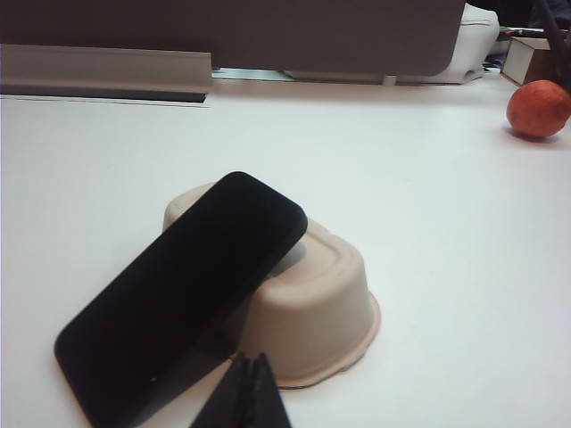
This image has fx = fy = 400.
**Question:** How far does the phone at (183, 299) sit from the upturned cream dish at (316, 312)? Measure in centimetres.
**Answer:** 7.7

**Question:** How far does the camera sit from the orange fruit at (539, 108)? Measure in centimetres.
**Answer:** 54.3

**Question:** Which is nearer in depth, point (92, 208) or point (393, 390)?
**Answer:** point (393, 390)

**Question:** What's the distance from my viewpoint to the phone at (183, 299)? Measure in centimetres.
**Answer:** 23.5

**Question:** Which of the upturned cream dish at (316, 312) and point (490, 82) is at the front, depth-wise?
**Answer:** upturned cream dish at (316, 312)

**Question:** Pick the nearer of point (72, 25) and point (384, 173).
**Answer:** point (384, 173)

